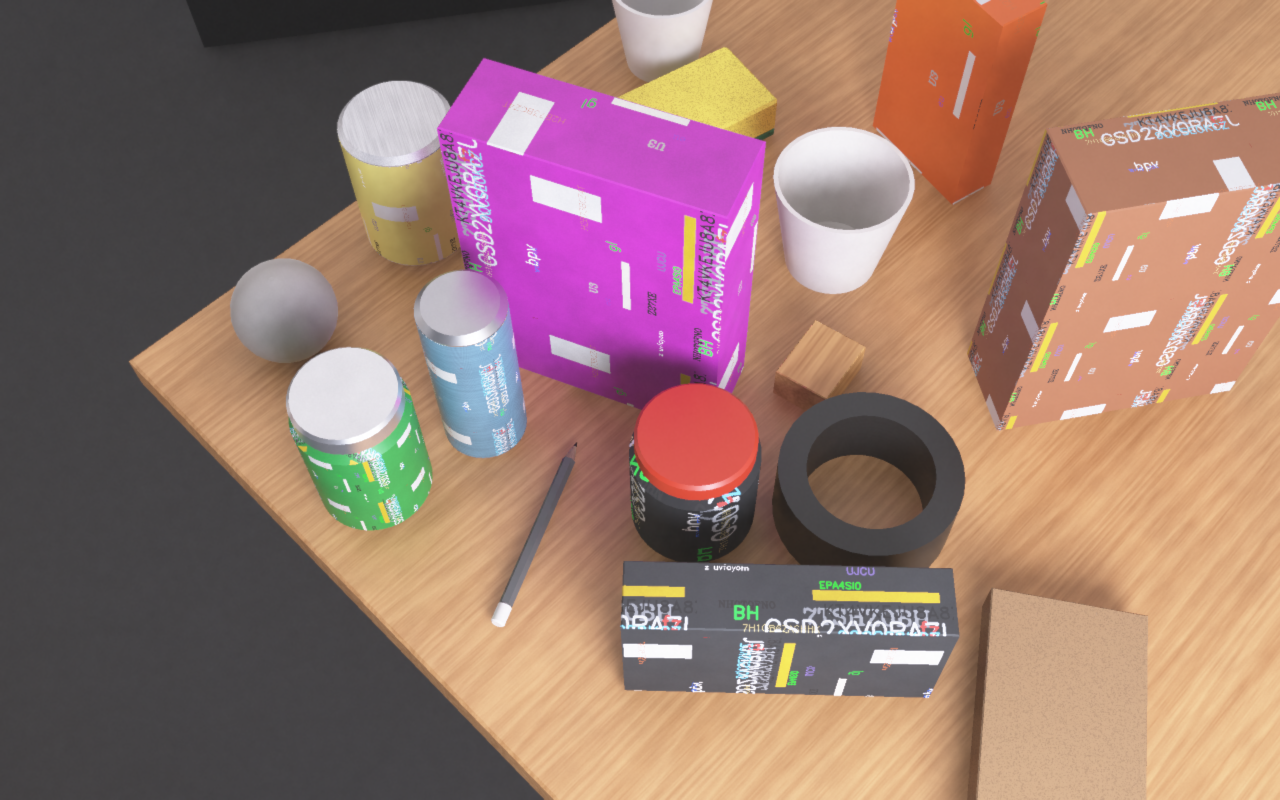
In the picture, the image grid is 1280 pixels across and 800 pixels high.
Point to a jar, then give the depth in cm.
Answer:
(359, 437), 73.4 cm

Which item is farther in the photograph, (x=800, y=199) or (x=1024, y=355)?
(x=800, y=199)

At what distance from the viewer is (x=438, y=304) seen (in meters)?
0.747

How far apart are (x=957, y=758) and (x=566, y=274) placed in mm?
350

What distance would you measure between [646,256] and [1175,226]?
27.7cm

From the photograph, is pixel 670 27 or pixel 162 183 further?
pixel 162 183

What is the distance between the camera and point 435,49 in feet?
6.868

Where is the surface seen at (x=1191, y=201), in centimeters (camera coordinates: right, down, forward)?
(28.0, -10.1, 68.0)

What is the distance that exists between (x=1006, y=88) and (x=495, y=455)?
407 mm

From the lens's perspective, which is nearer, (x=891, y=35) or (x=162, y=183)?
(x=891, y=35)

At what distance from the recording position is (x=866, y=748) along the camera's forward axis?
747 mm

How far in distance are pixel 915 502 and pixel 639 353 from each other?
195 millimetres

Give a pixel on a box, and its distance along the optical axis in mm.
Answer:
[1135, 264], 720 mm

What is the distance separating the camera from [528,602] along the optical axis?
2.612 ft

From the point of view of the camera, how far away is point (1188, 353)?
2.675 ft

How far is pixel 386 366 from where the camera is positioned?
75.7 centimetres

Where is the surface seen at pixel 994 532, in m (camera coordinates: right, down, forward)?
(0.216, 0.081, 0.817)

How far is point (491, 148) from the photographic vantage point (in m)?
0.703

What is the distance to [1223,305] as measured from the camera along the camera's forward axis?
0.774m
